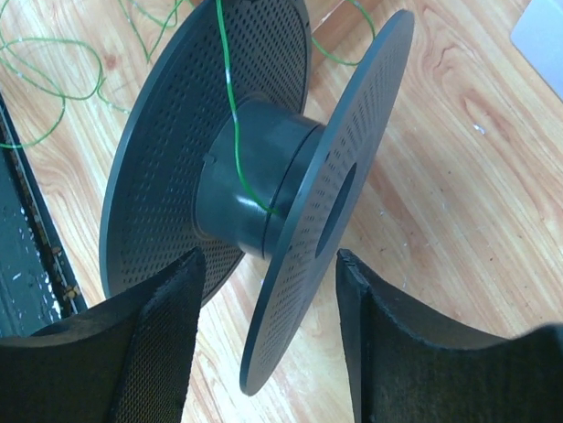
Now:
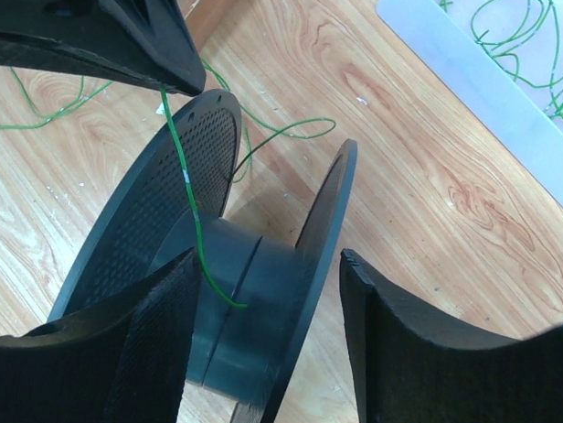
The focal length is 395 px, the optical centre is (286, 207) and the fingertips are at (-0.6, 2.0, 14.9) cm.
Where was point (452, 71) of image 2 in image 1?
out of view
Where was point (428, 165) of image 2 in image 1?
[545, 206]
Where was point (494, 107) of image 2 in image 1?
out of view
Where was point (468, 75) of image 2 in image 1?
out of view
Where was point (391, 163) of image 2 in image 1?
[501, 197]
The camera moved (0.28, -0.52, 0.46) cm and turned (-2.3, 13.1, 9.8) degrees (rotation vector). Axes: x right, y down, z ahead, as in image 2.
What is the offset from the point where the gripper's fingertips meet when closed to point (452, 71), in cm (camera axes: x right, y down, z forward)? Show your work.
Same point in image 1: out of view, so can't triangulate
Estimated depth ≈ 30.2 cm
Right of the camera = (x - centre x) * depth / focal length = (452 - 286) * 30.2 / 395 = 12.7 cm
Down from the camera = (y - centre y) * depth / focal length = (71 - 207) * 30.2 / 395 = -10.4 cm
Offset = (right, down, depth) - fingertips = (12.7, -10.4, 30.2) - (-0.6, 2.0, 14.9) = (13.3, -12.4, 15.3) cm
Between the fingers? no
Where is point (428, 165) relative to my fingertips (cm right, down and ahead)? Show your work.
Same point in image 1: (545, 206)
Lens distortion: small
Corrected for the turn = (545, 206) rotated by (2.3, -13.1, -9.8) degrees = (427, 159)
Parallax in y = 159 - 165 = -6 px, too small to triangulate
Estimated depth ≈ 31.5 cm
Right of the camera = (x - centre x) * depth / focal length = (428 - 286) * 31.5 / 395 = 11.3 cm
Down from the camera = (y - centre y) * depth / focal length = (165 - 207) * 31.5 / 395 = -3.3 cm
Offset = (right, down, depth) - fingertips = (11.3, -3.3, 31.5) - (-0.6, 2.0, 14.9) = (11.9, -5.3, 16.6) cm
Between the fingers? no
